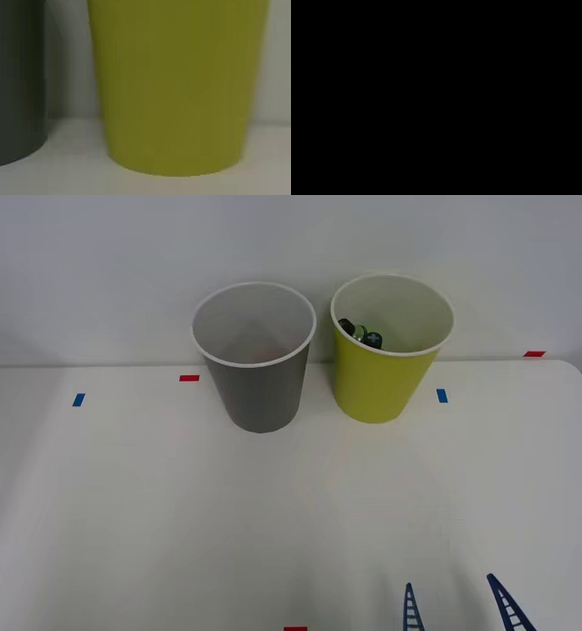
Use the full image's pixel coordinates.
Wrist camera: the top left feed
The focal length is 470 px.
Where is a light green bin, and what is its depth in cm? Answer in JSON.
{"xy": [183, 47], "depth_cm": 41.9}
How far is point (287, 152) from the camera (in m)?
0.543
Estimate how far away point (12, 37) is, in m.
0.450
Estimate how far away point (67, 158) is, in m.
0.514
